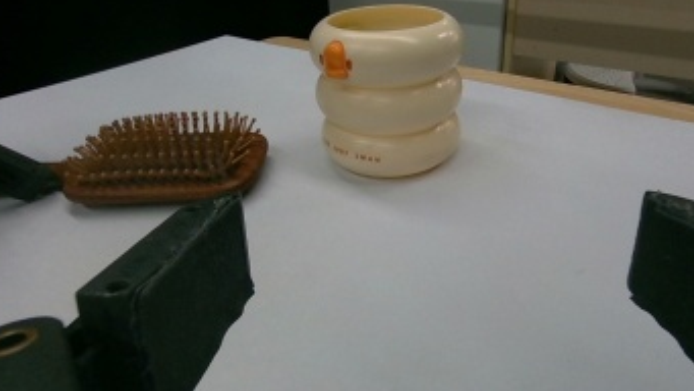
**Question:** Give me a length estimate for the hairbrush. Use centimeters.
**Answer:** ~15.2 centimetres.

